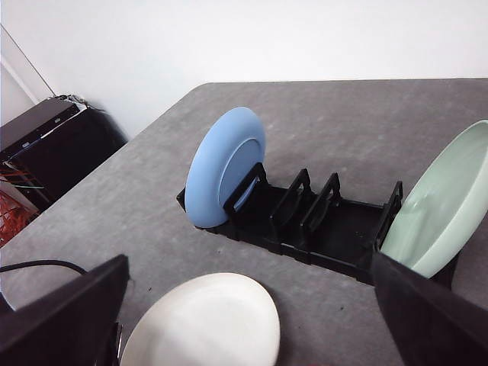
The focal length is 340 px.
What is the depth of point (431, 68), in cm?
69.8
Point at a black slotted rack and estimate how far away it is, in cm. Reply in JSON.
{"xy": [306, 228], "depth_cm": 45.0}
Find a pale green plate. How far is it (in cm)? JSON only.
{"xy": [445, 203], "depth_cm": 41.0}
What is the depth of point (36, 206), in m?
2.07
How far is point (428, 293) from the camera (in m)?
0.09
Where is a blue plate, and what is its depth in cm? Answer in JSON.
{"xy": [221, 164], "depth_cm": 46.8}
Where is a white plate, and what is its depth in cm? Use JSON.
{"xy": [202, 323], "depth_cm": 46.7}
